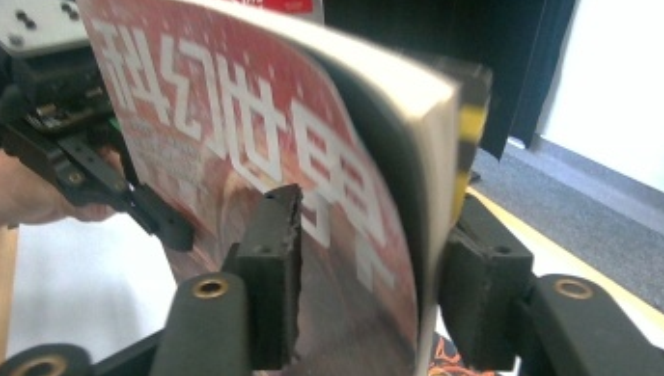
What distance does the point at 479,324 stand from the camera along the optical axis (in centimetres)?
7.6

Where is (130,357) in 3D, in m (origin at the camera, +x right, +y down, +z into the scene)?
(-0.032, 0.027, 0.065)

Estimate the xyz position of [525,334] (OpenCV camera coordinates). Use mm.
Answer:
(34, 26, 73)

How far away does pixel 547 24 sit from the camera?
5.364 feet

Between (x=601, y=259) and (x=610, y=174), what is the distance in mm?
485

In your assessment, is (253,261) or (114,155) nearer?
(253,261)

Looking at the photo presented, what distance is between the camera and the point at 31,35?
0.677ft

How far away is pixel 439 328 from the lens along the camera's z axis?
355 mm

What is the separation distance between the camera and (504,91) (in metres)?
1.44

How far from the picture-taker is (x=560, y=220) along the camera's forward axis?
5.088 feet

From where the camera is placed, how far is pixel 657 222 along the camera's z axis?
5.015 ft

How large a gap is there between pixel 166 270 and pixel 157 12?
0.34 meters

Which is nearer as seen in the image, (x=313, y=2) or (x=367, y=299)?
(x=367, y=299)

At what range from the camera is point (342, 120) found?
9.8cm

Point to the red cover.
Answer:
(305, 214)

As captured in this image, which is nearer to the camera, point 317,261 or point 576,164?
point 317,261

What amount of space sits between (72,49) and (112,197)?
0.278 feet

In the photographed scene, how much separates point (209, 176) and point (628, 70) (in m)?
1.82
